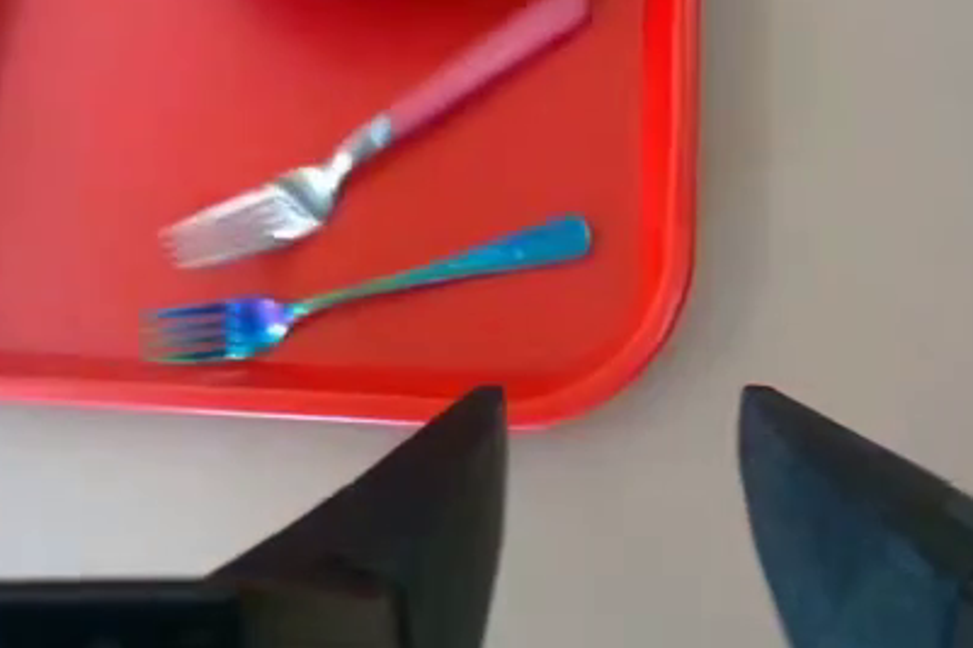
If a robot asked for the item further right, in the camera's view, chose wrongly, which did it take, the handle located at (537,27) or the fork located at (231,331)?
the fork
To crop this photo so the handle located at (537,27) stays in but the fork located at (231,331) is cut off, which side should I trim from, right or left?
left
